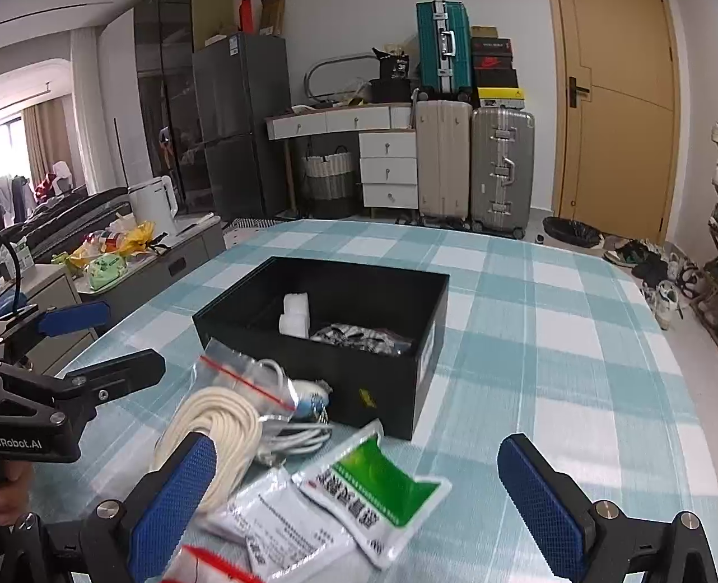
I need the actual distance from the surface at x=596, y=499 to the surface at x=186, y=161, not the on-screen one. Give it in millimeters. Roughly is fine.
3191 mm

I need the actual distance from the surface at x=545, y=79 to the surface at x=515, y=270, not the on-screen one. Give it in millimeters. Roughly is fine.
2027 mm

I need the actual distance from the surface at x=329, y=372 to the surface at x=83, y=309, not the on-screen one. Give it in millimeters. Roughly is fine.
188 mm

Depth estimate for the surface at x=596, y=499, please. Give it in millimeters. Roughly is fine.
155 mm

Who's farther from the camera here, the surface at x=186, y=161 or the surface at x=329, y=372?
the surface at x=186, y=161

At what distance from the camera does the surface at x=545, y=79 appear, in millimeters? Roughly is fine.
1637 mm

